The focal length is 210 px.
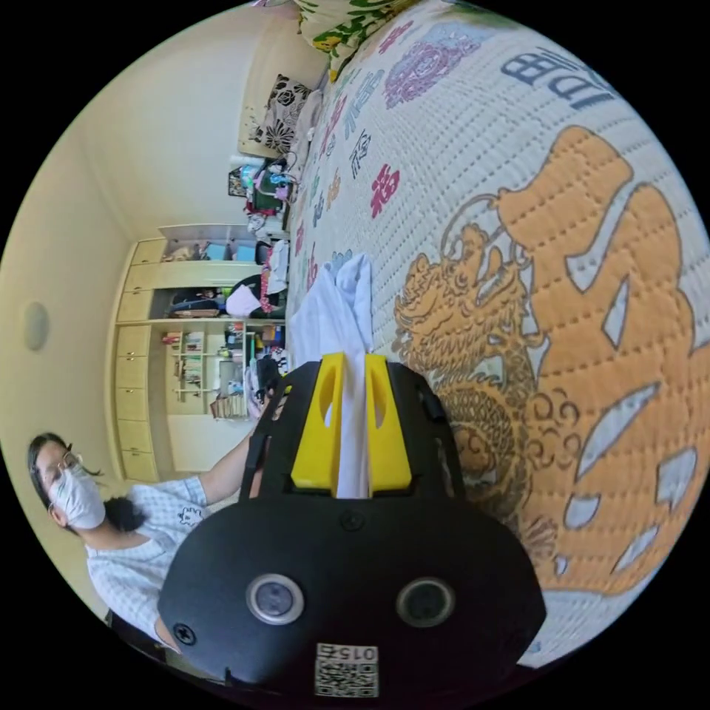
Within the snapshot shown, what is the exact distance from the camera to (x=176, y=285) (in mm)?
2272

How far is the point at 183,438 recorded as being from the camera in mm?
2560

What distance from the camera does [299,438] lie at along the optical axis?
0.234 feet

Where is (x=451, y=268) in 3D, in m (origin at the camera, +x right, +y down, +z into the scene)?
(0.051, -0.048, 0.093)

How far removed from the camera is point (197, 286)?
8.005 ft

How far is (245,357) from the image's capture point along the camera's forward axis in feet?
8.925

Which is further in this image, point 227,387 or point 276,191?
point 227,387

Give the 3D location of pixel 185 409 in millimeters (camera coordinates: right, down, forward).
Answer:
(-2733, 788, 2690)

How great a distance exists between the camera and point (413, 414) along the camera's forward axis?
0.080m

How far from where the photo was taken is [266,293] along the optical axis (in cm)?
179.5

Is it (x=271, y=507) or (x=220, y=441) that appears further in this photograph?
(x=220, y=441)

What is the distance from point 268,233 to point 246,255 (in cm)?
112.0

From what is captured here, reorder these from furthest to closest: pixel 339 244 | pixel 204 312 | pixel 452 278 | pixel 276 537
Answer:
1. pixel 204 312
2. pixel 339 244
3. pixel 452 278
4. pixel 276 537

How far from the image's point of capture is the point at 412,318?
0.127 meters

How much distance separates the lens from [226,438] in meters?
2.787

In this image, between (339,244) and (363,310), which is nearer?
(363,310)

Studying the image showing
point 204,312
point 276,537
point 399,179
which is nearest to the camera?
point 276,537

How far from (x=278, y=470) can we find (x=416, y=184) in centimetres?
18.0

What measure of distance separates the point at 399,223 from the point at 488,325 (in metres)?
0.104

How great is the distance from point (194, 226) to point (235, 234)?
68.5cm

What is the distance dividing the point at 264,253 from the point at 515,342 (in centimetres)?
244.5

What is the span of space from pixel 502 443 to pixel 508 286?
0.207 feet

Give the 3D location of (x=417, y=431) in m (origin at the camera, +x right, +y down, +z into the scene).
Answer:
(0.025, 0.027, 0.074)
